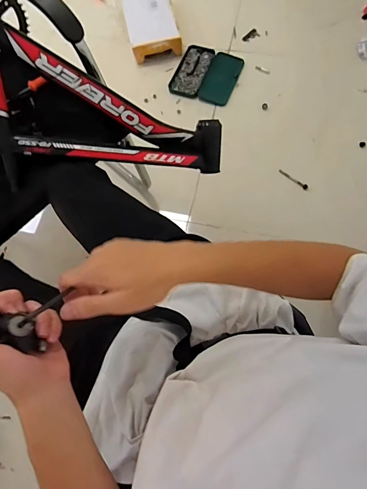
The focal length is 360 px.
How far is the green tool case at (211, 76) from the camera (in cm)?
145.9
